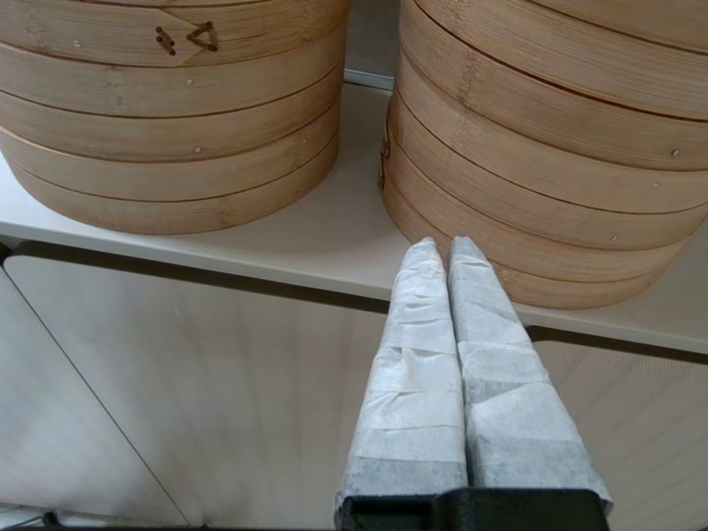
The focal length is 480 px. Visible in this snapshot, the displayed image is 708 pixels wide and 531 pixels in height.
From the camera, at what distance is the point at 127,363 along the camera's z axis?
0.528 metres

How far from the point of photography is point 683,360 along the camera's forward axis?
377 mm

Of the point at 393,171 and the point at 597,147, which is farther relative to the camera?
the point at 393,171

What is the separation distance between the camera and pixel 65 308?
46.3cm

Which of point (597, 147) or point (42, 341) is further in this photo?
point (42, 341)

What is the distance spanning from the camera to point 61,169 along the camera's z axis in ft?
1.167

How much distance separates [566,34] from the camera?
215mm

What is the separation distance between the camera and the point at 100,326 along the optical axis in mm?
477

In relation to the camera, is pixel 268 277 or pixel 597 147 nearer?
pixel 597 147

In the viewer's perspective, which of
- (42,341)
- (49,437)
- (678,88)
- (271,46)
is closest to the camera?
(678,88)

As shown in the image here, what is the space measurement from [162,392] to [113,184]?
301 millimetres

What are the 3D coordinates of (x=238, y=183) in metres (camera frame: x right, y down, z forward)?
(-0.087, -0.063, 0.374)

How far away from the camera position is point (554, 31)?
0.712 ft

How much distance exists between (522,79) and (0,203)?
408 millimetres

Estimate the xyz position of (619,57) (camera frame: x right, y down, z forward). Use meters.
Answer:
(0.126, -0.099, 0.213)

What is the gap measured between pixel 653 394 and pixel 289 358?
0.349 m

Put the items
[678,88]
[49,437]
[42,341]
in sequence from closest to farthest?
[678,88]
[42,341]
[49,437]

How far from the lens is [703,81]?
8.59 inches

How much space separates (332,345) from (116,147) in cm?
23.3

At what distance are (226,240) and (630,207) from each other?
0.980 feet

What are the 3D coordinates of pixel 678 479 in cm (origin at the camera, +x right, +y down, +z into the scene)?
(41.6, 27.6, 56.4)

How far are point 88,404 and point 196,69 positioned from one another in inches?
19.30

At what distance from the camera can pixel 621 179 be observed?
0.862 ft
